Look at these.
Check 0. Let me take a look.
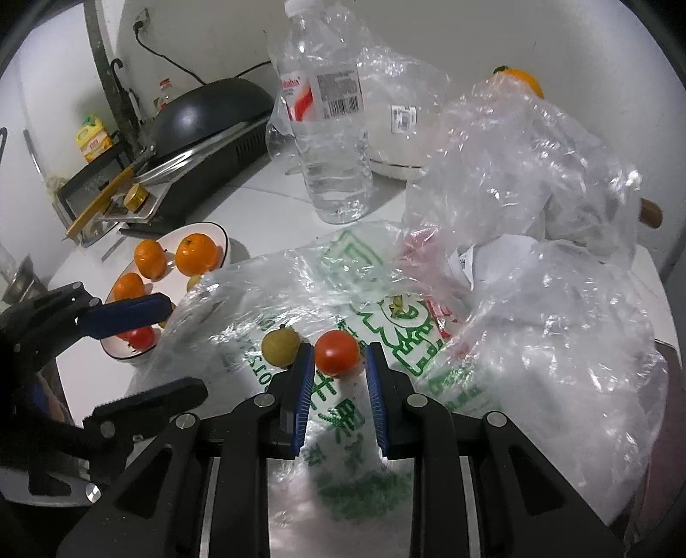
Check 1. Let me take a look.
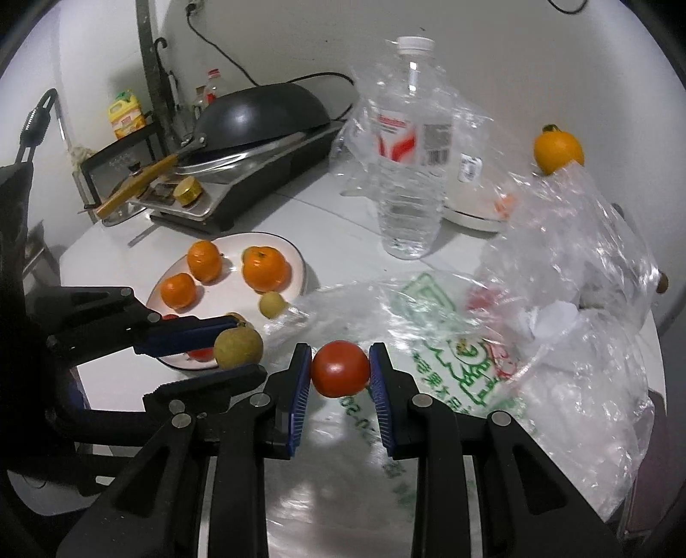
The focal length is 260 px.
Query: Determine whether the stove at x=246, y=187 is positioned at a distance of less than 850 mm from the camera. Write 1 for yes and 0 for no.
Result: 1
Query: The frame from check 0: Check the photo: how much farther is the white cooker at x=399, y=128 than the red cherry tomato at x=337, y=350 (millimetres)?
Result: 105 mm
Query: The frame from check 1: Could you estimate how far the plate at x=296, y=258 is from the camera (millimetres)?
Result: 254 mm
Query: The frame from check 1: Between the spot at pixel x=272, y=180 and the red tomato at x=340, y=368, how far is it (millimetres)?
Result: 367 mm
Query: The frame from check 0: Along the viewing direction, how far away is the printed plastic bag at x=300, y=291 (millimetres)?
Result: 197 mm
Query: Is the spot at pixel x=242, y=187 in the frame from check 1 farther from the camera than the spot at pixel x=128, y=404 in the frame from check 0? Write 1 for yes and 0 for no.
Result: 1
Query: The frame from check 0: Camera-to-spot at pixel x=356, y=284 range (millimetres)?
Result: 186 mm
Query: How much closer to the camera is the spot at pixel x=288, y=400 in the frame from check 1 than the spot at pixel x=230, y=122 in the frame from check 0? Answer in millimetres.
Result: 293 mm
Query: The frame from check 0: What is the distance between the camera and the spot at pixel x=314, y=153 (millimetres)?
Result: 212 mm
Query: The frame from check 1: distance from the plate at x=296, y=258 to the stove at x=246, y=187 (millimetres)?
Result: 169 mm
